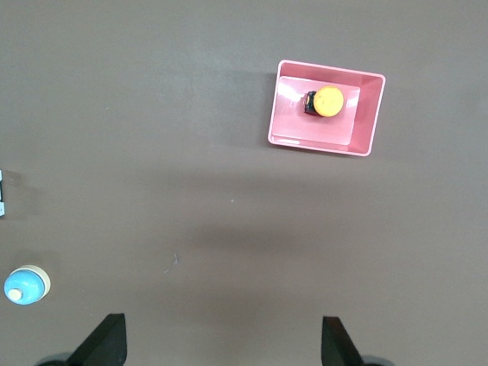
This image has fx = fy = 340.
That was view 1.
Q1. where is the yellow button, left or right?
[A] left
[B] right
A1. B

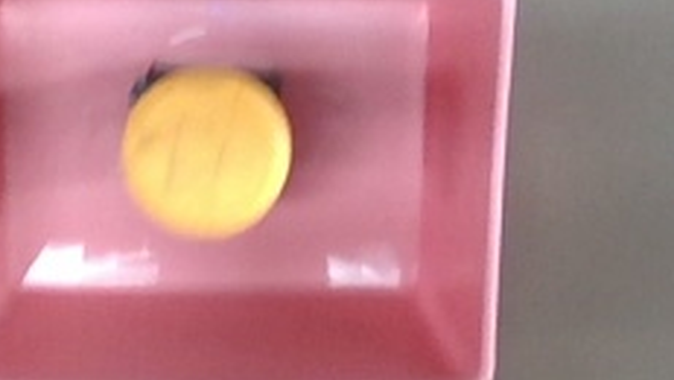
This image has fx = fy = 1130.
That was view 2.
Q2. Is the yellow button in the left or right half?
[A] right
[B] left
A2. B

